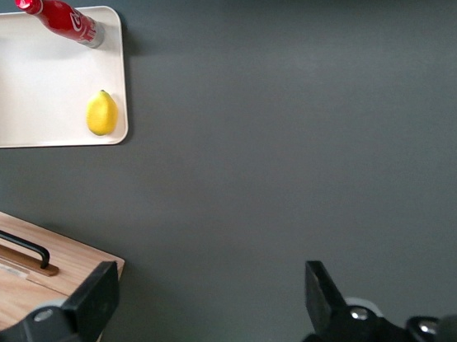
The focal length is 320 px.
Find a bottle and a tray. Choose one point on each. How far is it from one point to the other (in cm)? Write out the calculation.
Bottle: at (63, 17), depth ≈ 50.1 cm
Tray: at (27, 83), depth ≈ 64.8 cm
Difference across the image ≈ 16.7 cm
Depth difference = 64.8 - 50.1 = 14.7 cm
Straight-line distance = √(difference across the image² + depth difference²) = √(16.7² + 14.7²) = 22.2 cm
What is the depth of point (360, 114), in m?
0.594
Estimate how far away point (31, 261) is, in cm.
55.6
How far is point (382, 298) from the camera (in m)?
0.628
